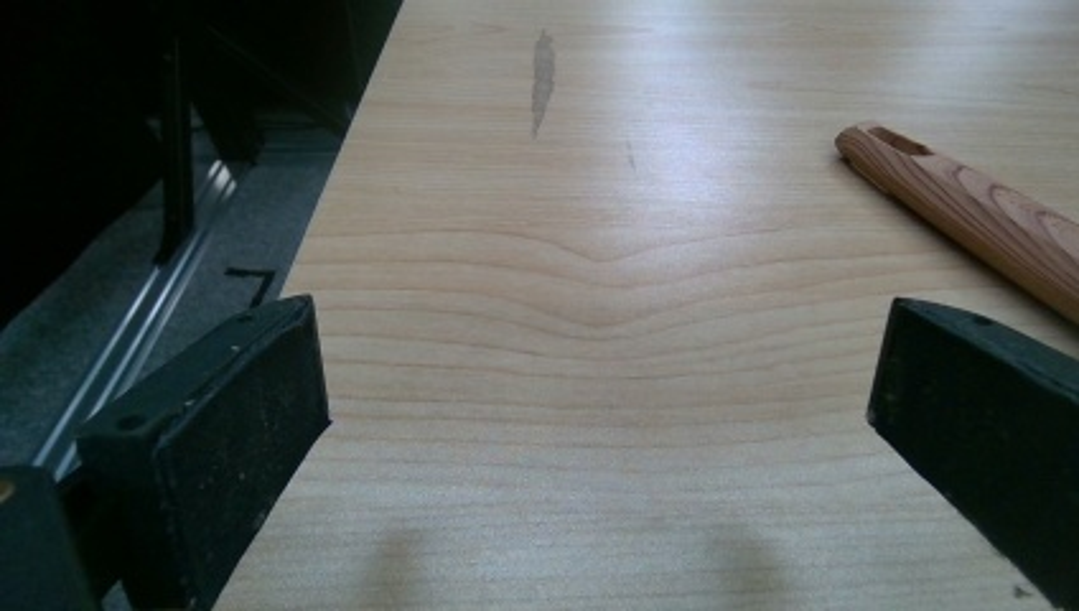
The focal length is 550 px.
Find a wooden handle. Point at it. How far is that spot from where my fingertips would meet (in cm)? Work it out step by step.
Where the fingertips would meet: at (588, 315), depth ≈ 11.2 cm
Wooden handle: at (1001, 225), depth ≈ 15.5 cm
Ahead = object depth − fingertip depth = 15.5 − 11.2 = 4.3 cm
Right of the fingertips ≈ 12.1 cm
Down from the fingertips ≈ -2.5 cm
Distance = √(ahead² + right² + down²) = √(4.3² + 12.1² + (-2.5)²) = 13.1 cm
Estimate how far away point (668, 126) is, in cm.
21.4
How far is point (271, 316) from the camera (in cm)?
8.1
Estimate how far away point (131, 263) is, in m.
1.145
